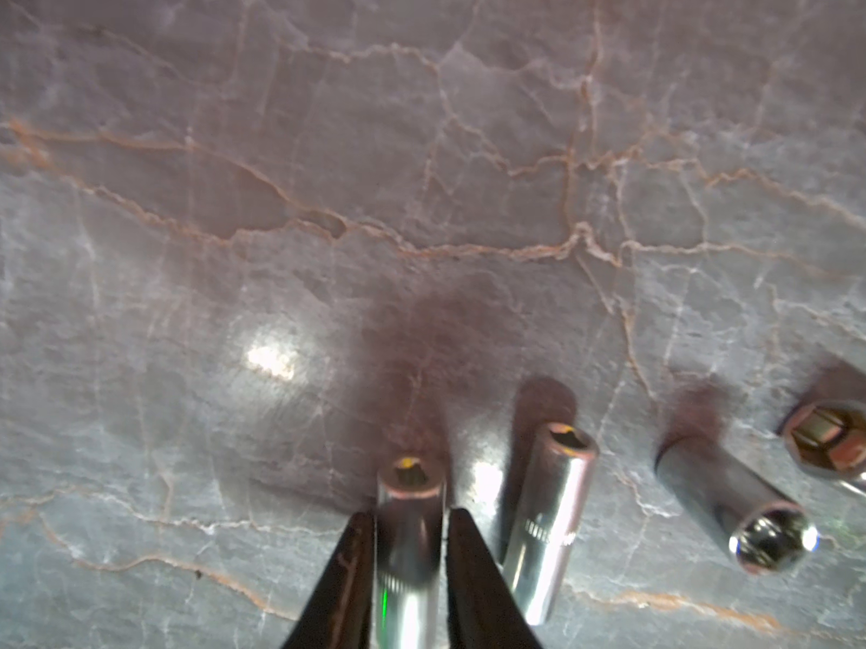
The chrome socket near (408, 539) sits 3 inches from the camera.
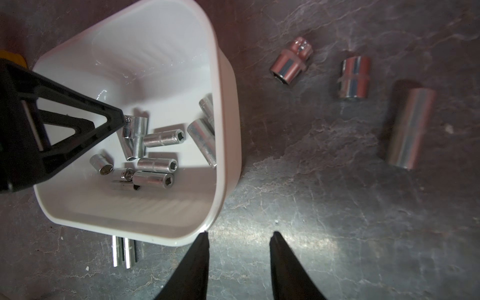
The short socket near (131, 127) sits 8 inches from the camera.
